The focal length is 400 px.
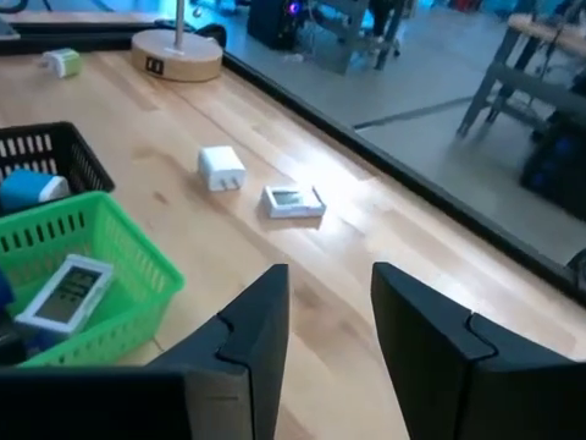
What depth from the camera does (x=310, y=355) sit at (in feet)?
0.971

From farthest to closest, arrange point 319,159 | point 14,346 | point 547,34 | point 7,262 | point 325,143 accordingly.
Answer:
point 547,34 > point 325,143 > point 319,159 > point 7,262 > point 14,346

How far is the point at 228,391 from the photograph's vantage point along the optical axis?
0.048 m

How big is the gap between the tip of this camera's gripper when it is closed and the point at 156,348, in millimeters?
208

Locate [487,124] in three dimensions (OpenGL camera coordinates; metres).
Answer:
(1.614, 0.795, -3.256)

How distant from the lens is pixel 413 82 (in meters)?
3.685

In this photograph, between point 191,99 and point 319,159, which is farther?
point 191,99

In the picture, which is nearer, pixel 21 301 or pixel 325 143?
pixel 21 301

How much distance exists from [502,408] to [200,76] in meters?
0.642

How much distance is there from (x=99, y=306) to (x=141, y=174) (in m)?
0.170

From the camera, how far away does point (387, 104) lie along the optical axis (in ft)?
10.191

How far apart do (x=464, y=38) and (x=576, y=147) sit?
3.634 m

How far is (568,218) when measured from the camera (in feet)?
7.595

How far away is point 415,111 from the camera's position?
10.230ft

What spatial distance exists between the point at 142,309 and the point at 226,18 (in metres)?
4.017

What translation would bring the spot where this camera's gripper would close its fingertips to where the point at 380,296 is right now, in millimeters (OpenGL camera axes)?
(8, -1, 12)

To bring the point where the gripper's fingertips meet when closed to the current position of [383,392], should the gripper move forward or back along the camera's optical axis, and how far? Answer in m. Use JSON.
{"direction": "forward", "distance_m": 0.175}

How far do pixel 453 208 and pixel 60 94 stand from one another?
508 millimetres

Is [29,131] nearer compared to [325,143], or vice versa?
[29,131]

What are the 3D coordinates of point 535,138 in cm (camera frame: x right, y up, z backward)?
(194.4, 65.1, -313.5)

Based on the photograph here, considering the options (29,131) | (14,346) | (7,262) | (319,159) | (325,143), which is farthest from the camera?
(325,143)

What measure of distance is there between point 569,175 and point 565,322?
8.211ft

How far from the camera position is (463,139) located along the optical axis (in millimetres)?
2883

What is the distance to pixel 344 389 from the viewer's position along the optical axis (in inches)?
11.05

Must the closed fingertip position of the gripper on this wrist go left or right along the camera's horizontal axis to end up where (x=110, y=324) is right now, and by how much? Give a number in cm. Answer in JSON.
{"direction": "left", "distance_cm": 11.3}

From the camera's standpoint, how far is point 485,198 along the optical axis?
2.281 metres

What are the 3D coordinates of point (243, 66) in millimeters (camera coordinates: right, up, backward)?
(-84, 259, -674)
